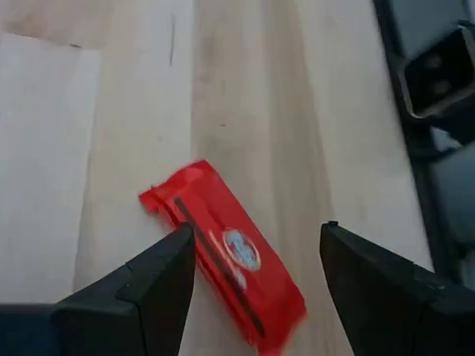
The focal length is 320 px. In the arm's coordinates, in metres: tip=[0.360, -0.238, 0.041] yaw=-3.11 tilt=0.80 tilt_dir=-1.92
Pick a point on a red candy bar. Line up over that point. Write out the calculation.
Red candy bar: pixel (226, 259)
Spot straight below the gripper: (231, 249)
Error right in the image ≈ -0.002 m
Error up in the image ≈ -0.004 m
Image right, in the arm's axes = (cos(yaw), sin(yaw)) = (cos(-3.11), sin(-3.11)) = (-1.000, -0.032)
Image up, in the arm's axes = (-sin(yaw), cos(yaw)) = (0.032, -1.000)
Move = error right · image right + error up · image up = -0.002 · (-1.000, -0.032) + (-0.004) · (0.032, -1.000) = (0.002, 0.004) m
Target = tip + move = (0.360, -0.238) + (0.002, 0.004) = (0.362, -0.234) m
Distance to move = √(0.002² + 0.004²) = 0.004 m
Lined up to begin with (within 0.02 m)? 0.004 < 0.02, so yes
